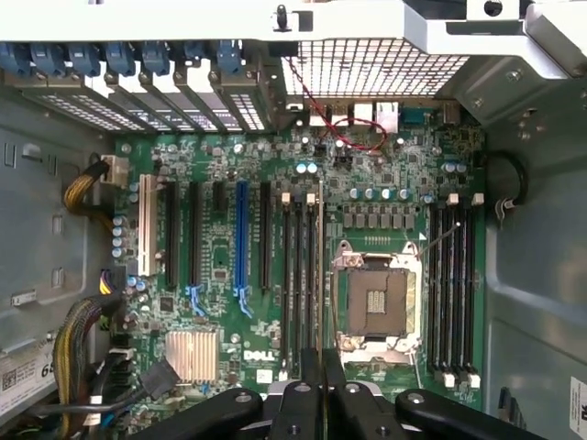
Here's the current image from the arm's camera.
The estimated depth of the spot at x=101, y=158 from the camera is 295 mm.
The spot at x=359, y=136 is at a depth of 312 mm.
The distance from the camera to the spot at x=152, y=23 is 164 mm.
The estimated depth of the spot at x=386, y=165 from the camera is 310 mm.
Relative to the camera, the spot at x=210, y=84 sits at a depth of 209 mm.
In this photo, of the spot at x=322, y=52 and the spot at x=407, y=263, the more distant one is the spot at x=407, y=263.
